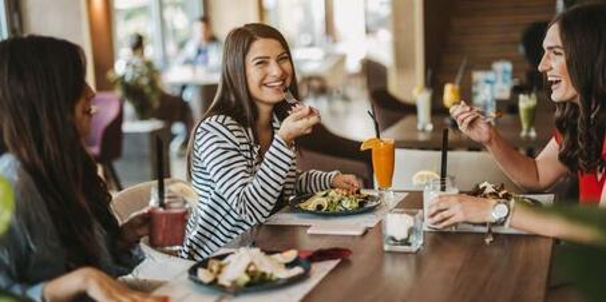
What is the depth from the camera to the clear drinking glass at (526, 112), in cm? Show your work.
Edge pixels: (527, 93), (526, 137)
Actual span across the view: about 23.1 cm
Span in the image = sqrt((527 - 526)^2 + (137 - 93)^2) = 44 px
Focal length: about 780 px
Distance = focal length * actual span / span in the image = 780 * 23.1 / 44 = 409.5 cm
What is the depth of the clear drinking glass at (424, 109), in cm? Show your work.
Edge pixels: (423, 87), (425, 132)
Actual span across the view: about 25.8 cm
Span in the image = sqrt((425 - 423)^2 + (132 - 87)^2) = 45 px
Distance = focal length * actual span / span in the image = 780 * 25.8 / 45 = 447.2 cm
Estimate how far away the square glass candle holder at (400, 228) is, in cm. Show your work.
Edge pixels: (403, 209), (403, 252)
Actual span across the view: about 10.5 cm
Span in the image = 252 - 209 = 43 px
Distance = focal length * actual span / span in the image = 780 * 10.5 / 43 = 190.5 cm
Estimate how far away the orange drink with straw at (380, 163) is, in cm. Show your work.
Edge pixels: (377, 138), (377, 188)
Actual span across the view: about 15.8 cm
Span in the image = 188 - 138 = 50 px
Distance = focal length * actual span / span in the image = 780 * 15.8 / 50 = 246.5 cm
